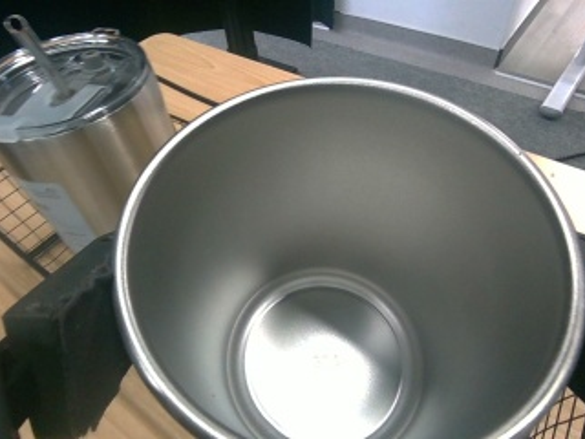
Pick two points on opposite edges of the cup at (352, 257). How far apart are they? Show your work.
Real size ≈ 7.9 cm
Opposite edges: (116, 257), (580, 257)
Apparent size = 580 - 116 = 464 px
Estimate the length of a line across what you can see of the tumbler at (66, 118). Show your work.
Real size ≈ 8.3 cm
Opposite edges: (7, 167), (145, 55)
Apparent size = √((145 - 7)² + (167 - 55)²) = 178 px
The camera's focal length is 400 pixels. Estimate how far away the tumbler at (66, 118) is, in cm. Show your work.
Depth = focal length · real size / apparent size = 400 · 8.3 / 178 = 18.7 cm
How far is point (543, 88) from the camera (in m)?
1.57
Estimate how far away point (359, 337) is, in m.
0.11
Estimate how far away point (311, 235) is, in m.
0.11
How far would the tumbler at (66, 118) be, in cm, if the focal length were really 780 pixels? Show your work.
Depth = focal length · real size / apparent size = 780 · 8.3 / 178 = 36.4 cm
